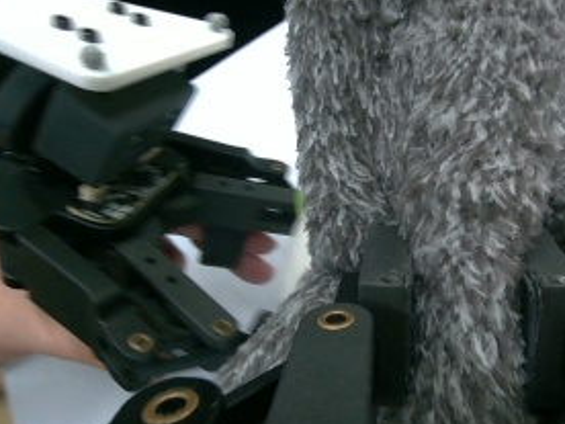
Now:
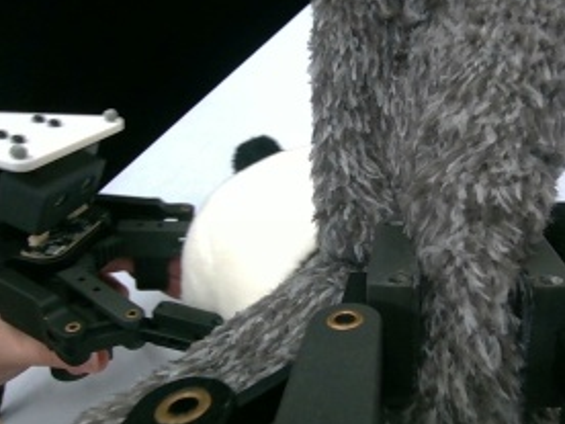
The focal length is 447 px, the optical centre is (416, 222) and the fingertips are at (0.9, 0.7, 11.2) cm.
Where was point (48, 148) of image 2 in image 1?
[133, 59]
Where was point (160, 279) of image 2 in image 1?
[231, 255]
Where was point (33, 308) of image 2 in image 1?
[84, 302]
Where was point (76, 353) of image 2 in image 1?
[138, 379]
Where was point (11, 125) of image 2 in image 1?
[78, 12]
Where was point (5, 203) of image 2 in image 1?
[56, 133]
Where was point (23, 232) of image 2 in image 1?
[74, 178]
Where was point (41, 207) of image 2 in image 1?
[110, 148]
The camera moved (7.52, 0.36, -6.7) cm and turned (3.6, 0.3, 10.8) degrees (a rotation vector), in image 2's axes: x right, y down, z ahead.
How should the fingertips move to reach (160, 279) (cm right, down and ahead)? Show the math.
Same point in image 1: (231, 255)
Lens distortion: small
With the camera's turn undone = (231, 255) rotated by (-3.6, -0.3, -10.8) degrees = (239, 318)
Disparity in x = 239 - 160 = 79 px
Pixels from centre = 239 - 416 = -177 px
Depth = (focal length · move right - pixels from centre · move ahead) / disparity = (447 · 7.52 - (-177) · (-6.7)) / 79 = (3361.44 - 1185.9) / 79 = 2175.54 / 79 = 27.5 cm
Right of the camera ≈ -15.9 cm
Down from the camera ≈ 3.5 cm
From the fingertips = (right, down, depth) - fingertips = (-15.9, 3.5, 27.5) - (0.9, 0.7, 11.2) = (-16.8, 2.8, 16.3) cm
Between the fingers? no
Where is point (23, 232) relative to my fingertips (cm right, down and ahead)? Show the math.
Same point in image 1: (74, 178)
Lens distortion: small
With the camera's turn undone = (74, 178) rotated by (-3.6, -0.3, -10.8) degrees = (71, 271)
Disparity in x = 71 - 23 = 48 px
Pixels from centre = 71 - 416 = -345 px
Depth = (focal length · move right - pixels from centre · move ahead) / disparity = (447 · 7.52 - (-345) · (-6.7)) / 48 = (3361.44 - 2311.5) / 48 = 1049.94 / 48 = 21.9 cm
Right of the camera ≈ -19.5 cm
Down from the camera ≈ 0.5 cm
From the fingertips = (right, down, depth) - fingertips = (-19.5, 0.5, 21.9) - (0.9, 0.7, 11.2) = (-20.4, -0.2, 10.7) cm
Between the fingers? no
